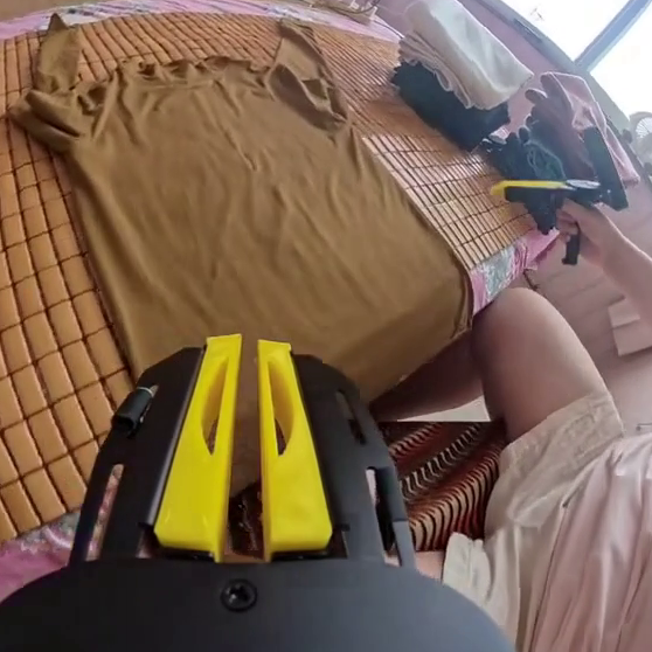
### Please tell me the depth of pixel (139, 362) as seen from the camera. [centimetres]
approx. 27.4 cm

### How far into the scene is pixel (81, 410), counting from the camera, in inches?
approx. 9.3 in

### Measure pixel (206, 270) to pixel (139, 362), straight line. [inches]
approx. 5.0 in

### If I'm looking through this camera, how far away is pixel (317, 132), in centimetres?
approx. 54.0 cm

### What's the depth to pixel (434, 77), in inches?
approx. 28.7 in

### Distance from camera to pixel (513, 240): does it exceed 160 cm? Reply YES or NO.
NO

